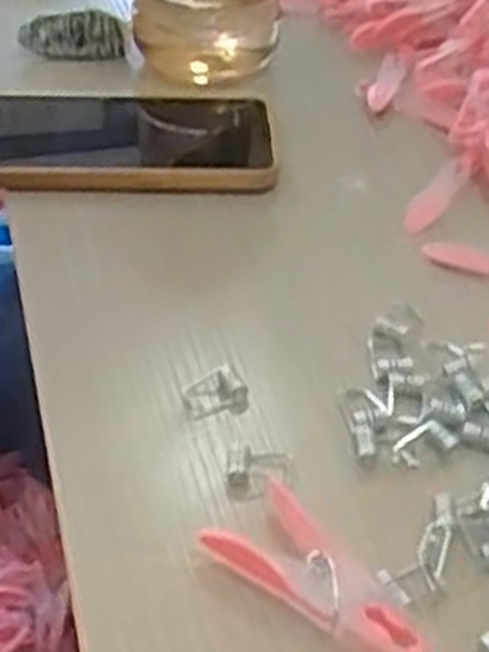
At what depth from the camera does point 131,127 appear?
636 mm

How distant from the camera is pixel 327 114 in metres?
0.58

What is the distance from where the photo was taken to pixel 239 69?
595 mm

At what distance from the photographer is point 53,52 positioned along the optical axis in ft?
2.02

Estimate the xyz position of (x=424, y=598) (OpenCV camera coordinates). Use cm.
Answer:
(5.6, 8.4, 35.9)

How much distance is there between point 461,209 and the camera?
0.53 meters

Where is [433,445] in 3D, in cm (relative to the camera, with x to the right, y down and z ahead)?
(6.8, 4.2, 41.0)

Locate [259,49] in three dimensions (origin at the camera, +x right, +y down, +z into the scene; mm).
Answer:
(8, -148, 596)

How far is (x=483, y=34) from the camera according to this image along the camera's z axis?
623 mm

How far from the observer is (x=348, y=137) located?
567 millimetres

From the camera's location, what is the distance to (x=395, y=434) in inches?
16.22

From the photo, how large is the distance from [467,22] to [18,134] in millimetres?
260

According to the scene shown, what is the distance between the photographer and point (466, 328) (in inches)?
18.05

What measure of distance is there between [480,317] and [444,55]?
21.6 cm
